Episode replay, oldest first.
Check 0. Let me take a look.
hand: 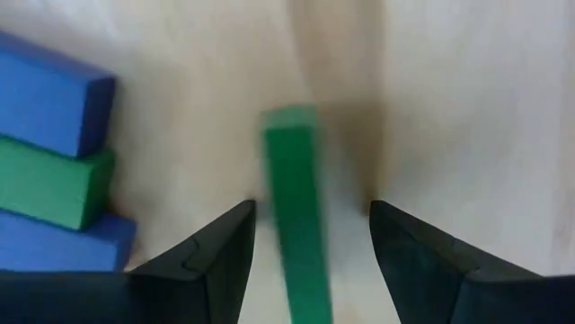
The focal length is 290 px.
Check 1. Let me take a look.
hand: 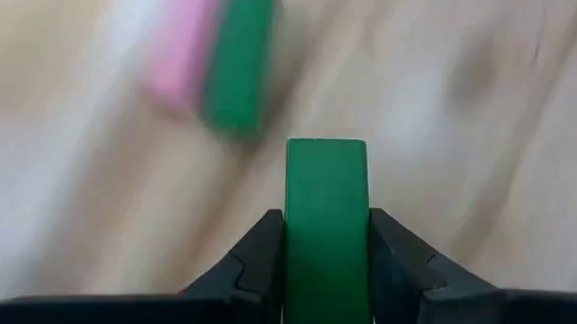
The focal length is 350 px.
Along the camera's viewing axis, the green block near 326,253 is 0.090 m out.
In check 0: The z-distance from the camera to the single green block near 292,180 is 0.093 m.
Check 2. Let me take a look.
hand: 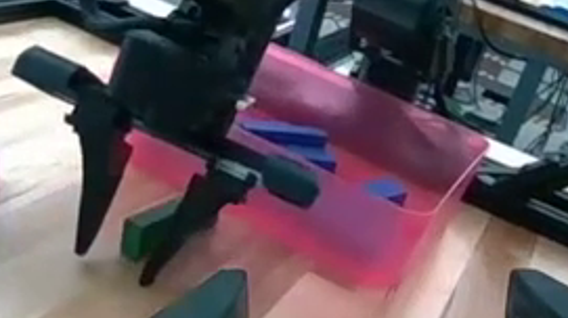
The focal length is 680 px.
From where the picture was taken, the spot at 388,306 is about 0.433 m away.
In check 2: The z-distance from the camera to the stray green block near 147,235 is 0.408 m.
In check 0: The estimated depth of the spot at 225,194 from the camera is 0.112 m.
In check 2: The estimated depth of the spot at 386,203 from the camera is 0.415 m.
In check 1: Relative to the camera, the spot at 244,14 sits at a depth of 0.159 m.
